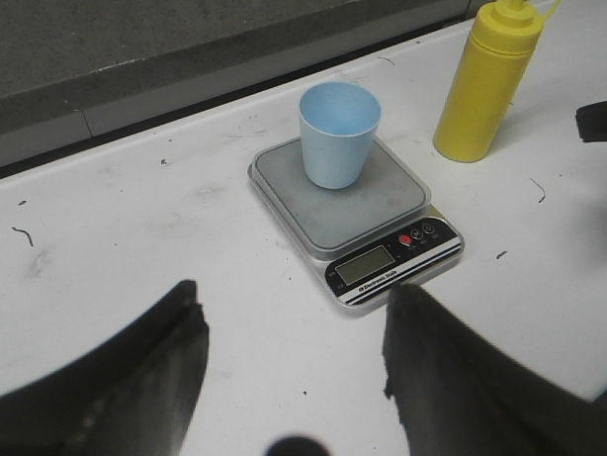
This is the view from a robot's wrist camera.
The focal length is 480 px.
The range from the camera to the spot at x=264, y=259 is 18.5 in.
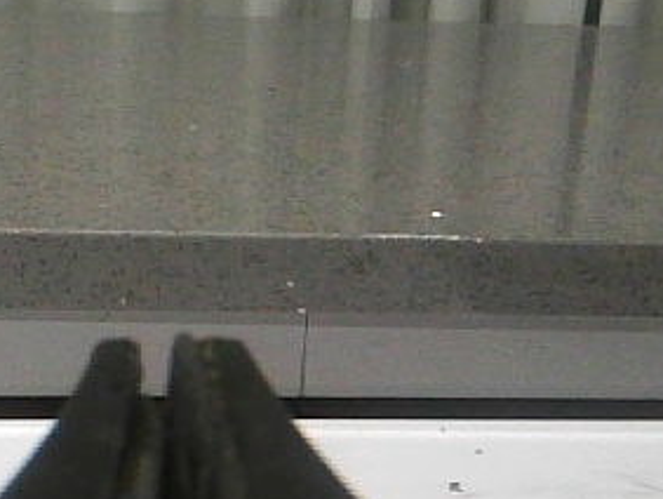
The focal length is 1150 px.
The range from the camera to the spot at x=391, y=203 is 23.3 in.
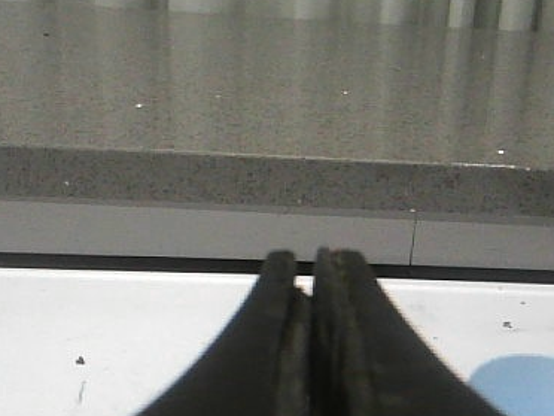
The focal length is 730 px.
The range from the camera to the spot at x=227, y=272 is 22.3 in.
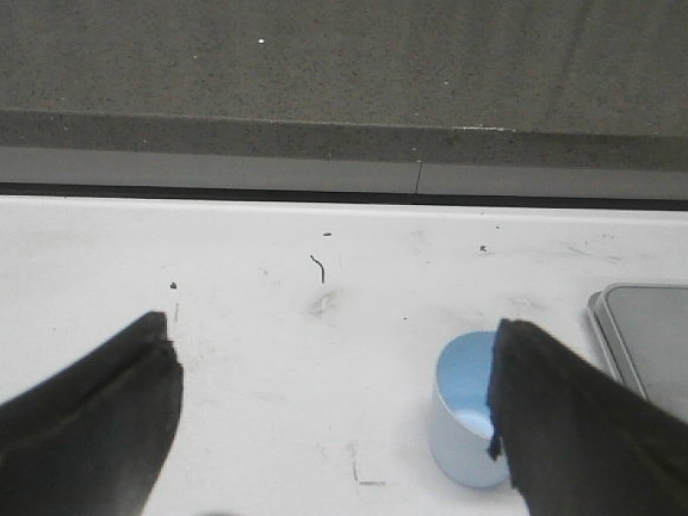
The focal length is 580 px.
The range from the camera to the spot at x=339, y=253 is 21.1 in.
